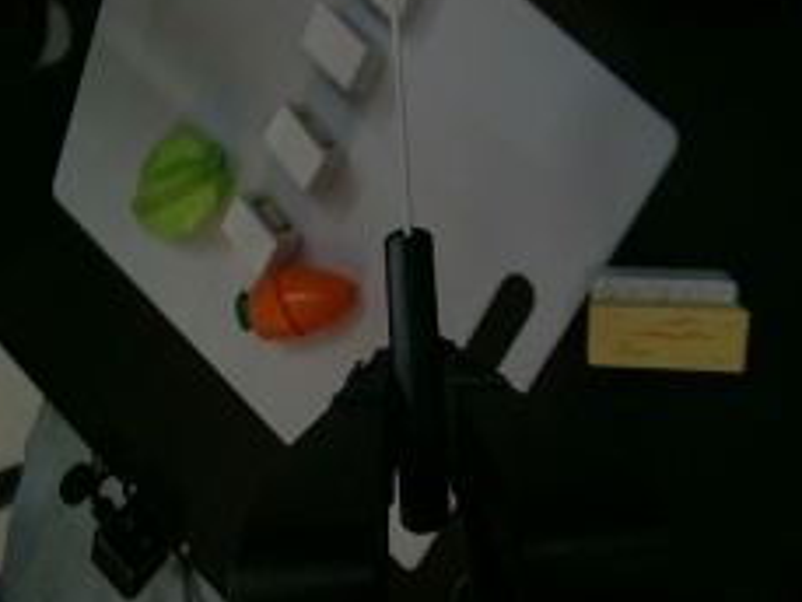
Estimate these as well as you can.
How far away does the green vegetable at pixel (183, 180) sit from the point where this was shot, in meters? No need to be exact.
0.35
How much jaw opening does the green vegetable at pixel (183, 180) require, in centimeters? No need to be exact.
5
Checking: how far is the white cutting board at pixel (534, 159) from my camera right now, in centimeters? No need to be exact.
32
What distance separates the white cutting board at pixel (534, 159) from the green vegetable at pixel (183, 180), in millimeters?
217
